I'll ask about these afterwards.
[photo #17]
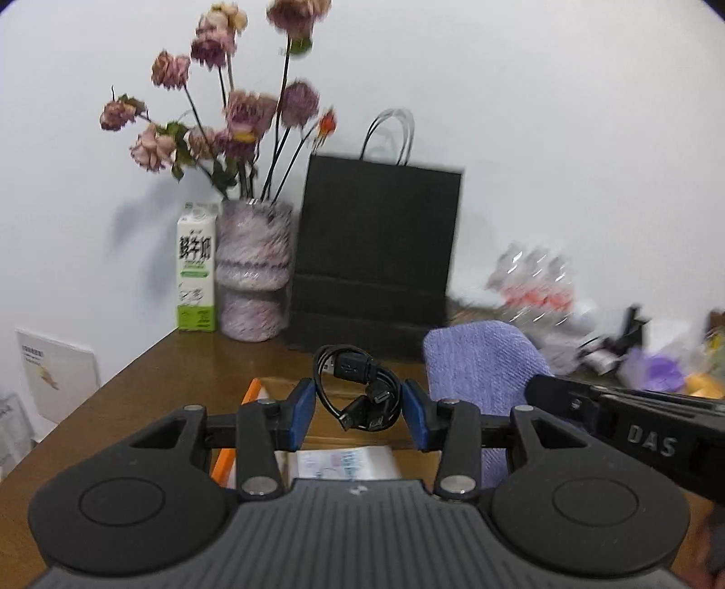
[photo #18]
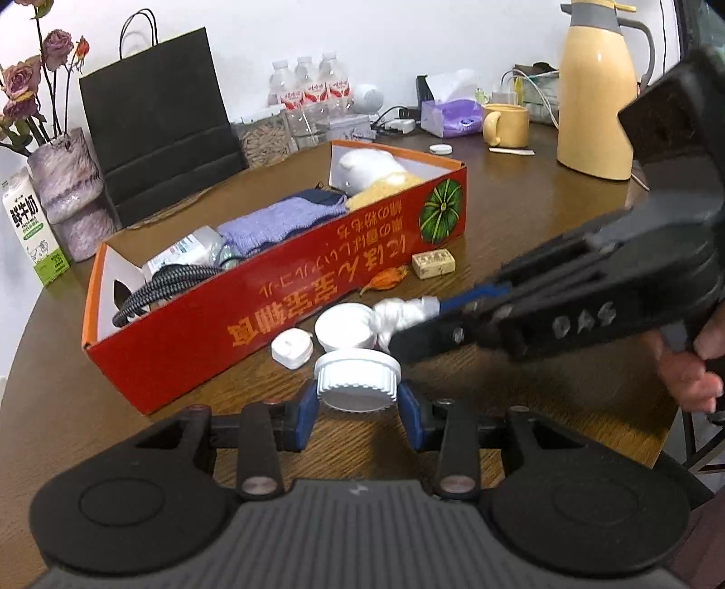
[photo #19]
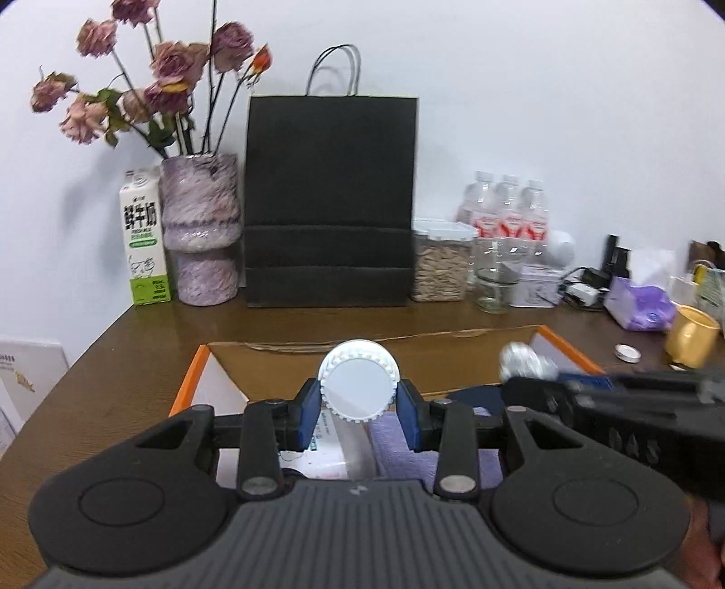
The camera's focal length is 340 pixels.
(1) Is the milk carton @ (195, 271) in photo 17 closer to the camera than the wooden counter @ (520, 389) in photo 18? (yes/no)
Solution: no
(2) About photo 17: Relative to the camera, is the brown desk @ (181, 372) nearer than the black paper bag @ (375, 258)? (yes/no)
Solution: yes
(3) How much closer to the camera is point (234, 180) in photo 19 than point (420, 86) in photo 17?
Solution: 7.9 cm
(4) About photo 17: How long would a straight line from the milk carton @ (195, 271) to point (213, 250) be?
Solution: 5.0 cm
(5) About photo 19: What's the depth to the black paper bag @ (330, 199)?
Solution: 47.4 cm
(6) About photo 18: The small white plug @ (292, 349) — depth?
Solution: 21.8 cm
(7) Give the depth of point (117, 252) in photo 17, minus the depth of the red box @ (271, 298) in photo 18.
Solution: 41.4 cm
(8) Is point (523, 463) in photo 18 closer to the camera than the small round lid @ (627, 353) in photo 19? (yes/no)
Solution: yes
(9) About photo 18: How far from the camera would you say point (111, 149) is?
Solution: 42.6 cm
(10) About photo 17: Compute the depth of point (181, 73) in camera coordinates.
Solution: 37.1 cm
